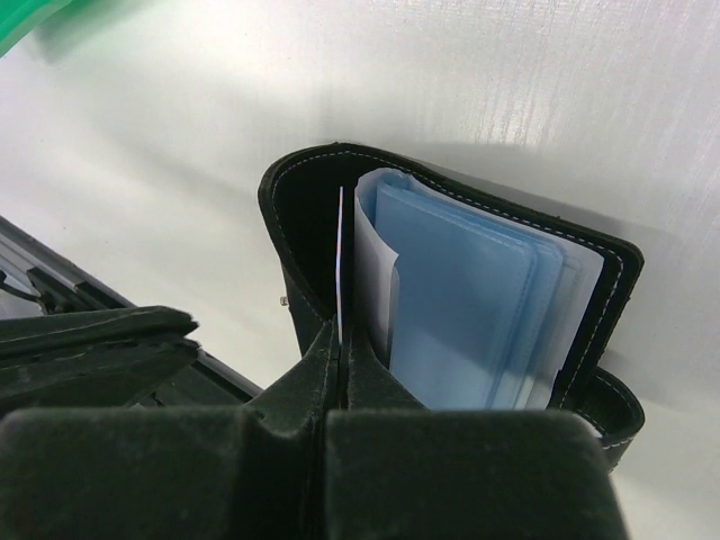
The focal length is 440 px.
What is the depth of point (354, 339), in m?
0.123
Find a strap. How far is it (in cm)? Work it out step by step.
Position in the image: (609, 405)
Edges: (578, 400), (633, 437)
Size in pixels = sqrt((633 - 578)^2 + (437 - 400)^2) = 66 px
Actual size: about 1.9 cm
Depth = focal length * actual size / size in pixels = 440 * 1.9 / 66 = 12.7 cm
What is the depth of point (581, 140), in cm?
11.5
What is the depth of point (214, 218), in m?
0.229
